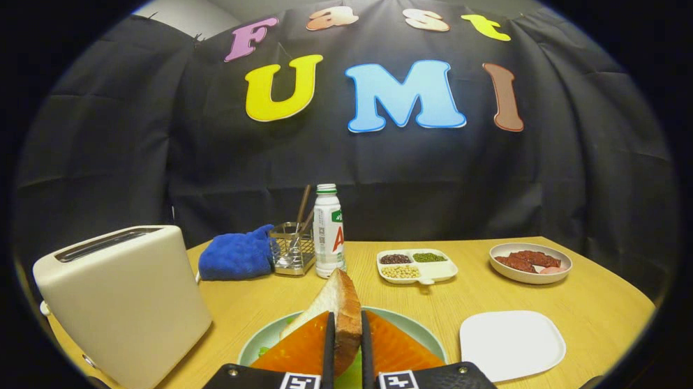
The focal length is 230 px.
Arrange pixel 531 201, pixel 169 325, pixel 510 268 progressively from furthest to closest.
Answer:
pixel 531 201 > pixel 510 268 > pixel 169 325

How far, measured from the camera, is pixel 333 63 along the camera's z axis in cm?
69.6

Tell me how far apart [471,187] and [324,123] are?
1.671ft

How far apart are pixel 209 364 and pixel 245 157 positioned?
2.473 feet

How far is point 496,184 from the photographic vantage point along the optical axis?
61.3 centimetres

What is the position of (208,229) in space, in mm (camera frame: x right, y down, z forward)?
(-577, 145, 819)

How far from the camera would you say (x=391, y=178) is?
2.165ft

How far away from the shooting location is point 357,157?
0.680 m

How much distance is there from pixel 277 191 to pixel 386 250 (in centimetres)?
41.6

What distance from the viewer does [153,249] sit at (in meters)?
0.157

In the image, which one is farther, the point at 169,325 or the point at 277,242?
the point at 277,242

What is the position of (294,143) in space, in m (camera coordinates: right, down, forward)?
(-0.169, -0.198, 0.728)

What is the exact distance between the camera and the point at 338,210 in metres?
0.426

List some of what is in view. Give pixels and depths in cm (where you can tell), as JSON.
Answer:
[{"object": "bread slice", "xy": [341, 311]}, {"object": "toaster", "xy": [125, 305]}, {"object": "green plate", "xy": [424, 332], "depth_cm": 20.0}, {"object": "white tray", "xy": [511, 344], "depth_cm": 15.9}]

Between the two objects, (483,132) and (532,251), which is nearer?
(532,251)

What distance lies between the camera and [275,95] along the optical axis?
2.440 ft

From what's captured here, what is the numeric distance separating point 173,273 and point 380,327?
0.219 meters

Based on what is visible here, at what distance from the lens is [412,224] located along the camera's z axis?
0.660 m
